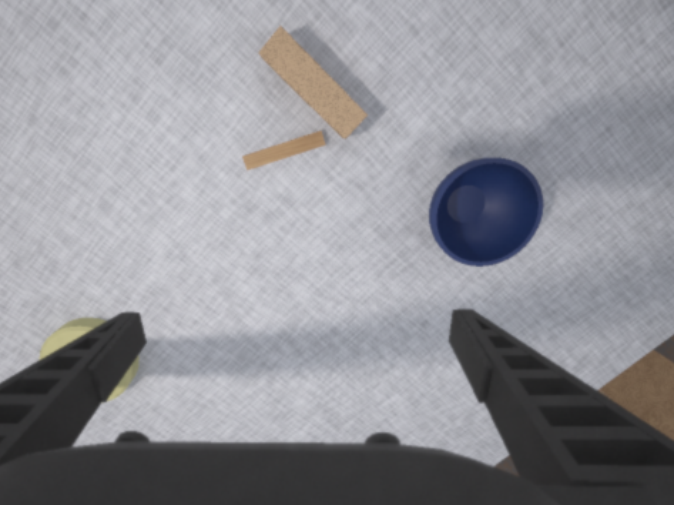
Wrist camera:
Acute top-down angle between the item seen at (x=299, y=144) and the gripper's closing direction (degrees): 16 degrees
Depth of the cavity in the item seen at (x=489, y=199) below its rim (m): 0.04 m
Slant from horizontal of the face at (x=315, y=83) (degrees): 0 degrees
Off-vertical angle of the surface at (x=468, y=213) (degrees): 89 degrees
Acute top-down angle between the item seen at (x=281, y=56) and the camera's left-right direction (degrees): 44 degrees
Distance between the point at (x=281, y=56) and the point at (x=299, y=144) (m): 0.07 m
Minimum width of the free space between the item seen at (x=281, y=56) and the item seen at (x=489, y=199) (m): 0.08 m
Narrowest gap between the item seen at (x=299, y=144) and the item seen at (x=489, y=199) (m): 0.10 m
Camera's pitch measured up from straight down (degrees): 20 degrees
